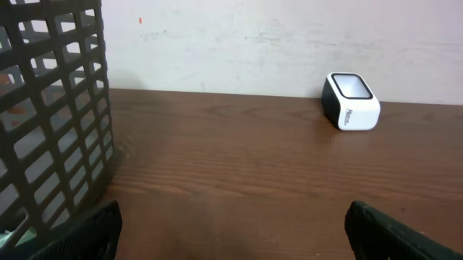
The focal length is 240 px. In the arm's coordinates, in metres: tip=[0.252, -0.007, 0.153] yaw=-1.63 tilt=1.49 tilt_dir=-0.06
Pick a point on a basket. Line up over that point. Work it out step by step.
Basket: at (56, 143)
Spot straight below the gripper: below the image
Error right in the image ≈ -0.146 m
Error up in the image ≈ 0.097 m
Image right, in the arm's axes = (cos(yaw), sin(yaw)) = (cos(-1.63), sin(-1.63)) = (-0.059, -0.998)
Image up, in the arm's axes = (-sin(yaw), cos(yaw)) = (0.998, -0.059)
Move = error right × image right + error up × image up = -0.146 × (-0.059, -0.998) + 0.097 × (0.998, -0.059) = (0.105, 0.140) m
Goal = tip + move = (0.252, -0.007) + (0.105, 0.140) = (0.357, 0.133) m
Distance to move = √(0.105² + 0.140²) = 0.175 m
Lined up before moving (within 0.02 m)? 0.175 ≥ 0.02, so no
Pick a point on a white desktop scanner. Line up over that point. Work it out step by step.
White desktop scanner: at (349, 101)
Spot straight below the gripper: below the image
Error right in the image ≈ 0.238 m
Error up in the image ≈ 0.368 m
Image right, in the arm's axes = (cos(yaw), sin(yaw)) = (cos(-1.63), sin(-1.63)) = (-0.059, -0.998)
Image up, in the arm's axes = (-sin(yaw), cos(yaw)) = (0.998, -0.059)
Move = error right × image right + error up × image up = 0.238 × (-0.059, -0.998) + 0.368 × (0.998, -0.059) = (0.353, -0.259) m
Goal = tip + move = (0.252, -0.007) + (0.353, -0.259) = (0.605, -0.266) m
Distance to move = √(0.353² + (-0.259)²) = 0.438 m
Lined up before moving (within 0.02 m)? 0.438 ≥ 0.02, so no
